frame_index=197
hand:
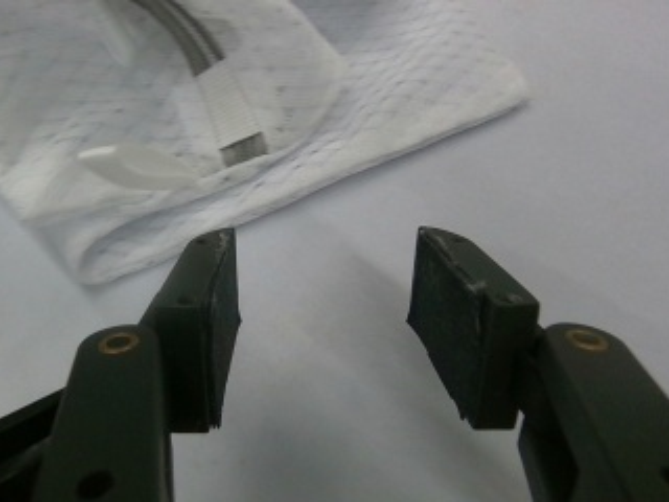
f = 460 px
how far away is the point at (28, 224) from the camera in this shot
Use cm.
14.1

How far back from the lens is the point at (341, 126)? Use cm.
14.4

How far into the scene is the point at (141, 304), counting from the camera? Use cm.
13.1

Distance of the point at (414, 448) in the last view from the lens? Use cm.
11.3

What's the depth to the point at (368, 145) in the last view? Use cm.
13.9

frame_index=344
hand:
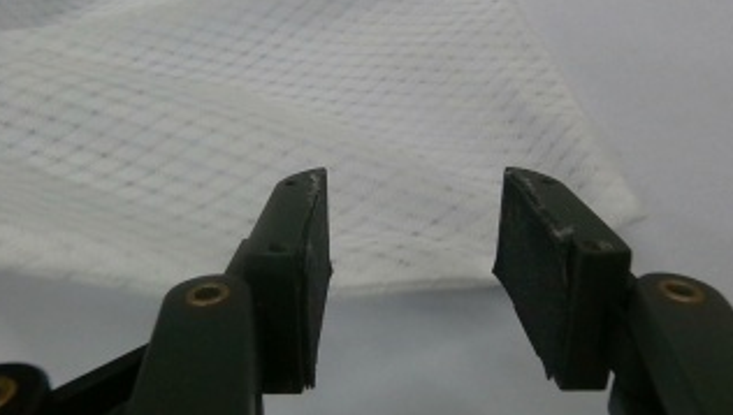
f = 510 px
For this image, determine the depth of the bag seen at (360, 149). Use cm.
17.7

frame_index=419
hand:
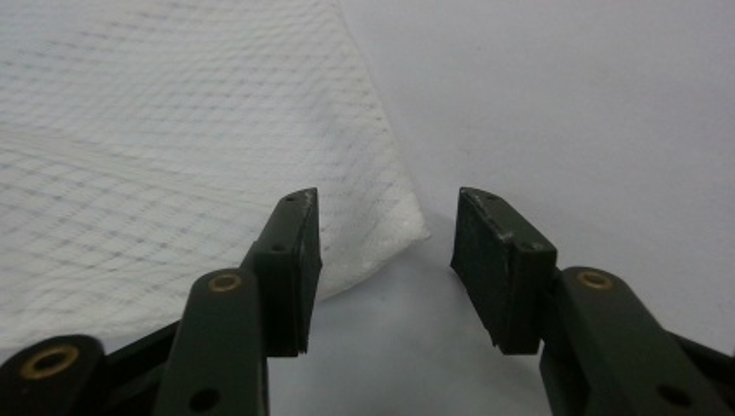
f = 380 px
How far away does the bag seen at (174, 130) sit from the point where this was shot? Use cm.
16.8

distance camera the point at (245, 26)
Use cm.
16.6

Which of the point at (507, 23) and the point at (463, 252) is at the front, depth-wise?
point at (463, 252)

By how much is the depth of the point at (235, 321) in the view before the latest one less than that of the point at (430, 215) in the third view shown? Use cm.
4.5

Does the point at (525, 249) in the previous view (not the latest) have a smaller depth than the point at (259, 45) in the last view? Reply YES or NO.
YES.

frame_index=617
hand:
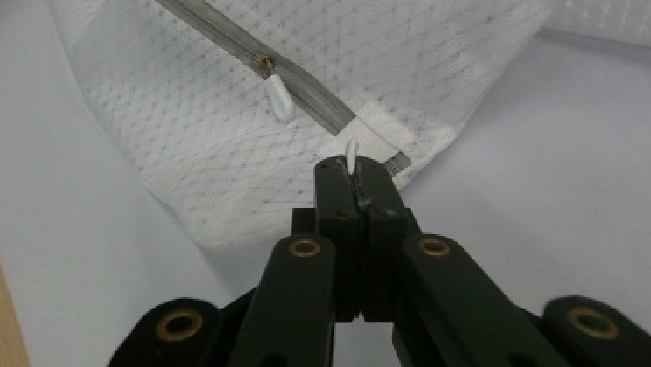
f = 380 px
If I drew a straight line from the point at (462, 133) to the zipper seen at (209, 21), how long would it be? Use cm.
11.3

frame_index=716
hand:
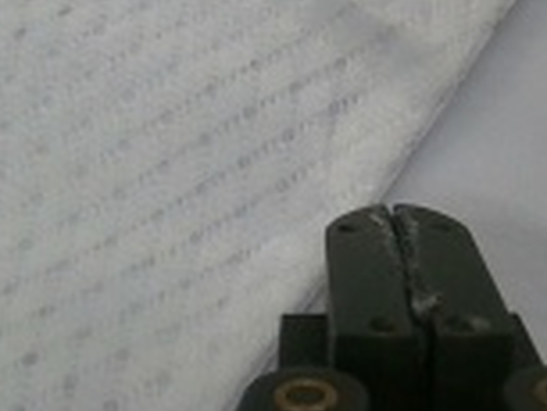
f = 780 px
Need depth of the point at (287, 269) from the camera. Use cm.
10.3

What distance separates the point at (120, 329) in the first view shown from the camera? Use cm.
7.2

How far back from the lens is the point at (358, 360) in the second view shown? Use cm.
15.0

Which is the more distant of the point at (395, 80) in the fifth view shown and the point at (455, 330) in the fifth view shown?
point at (395, 80) in the fifth view shown

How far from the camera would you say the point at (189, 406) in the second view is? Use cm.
5.6

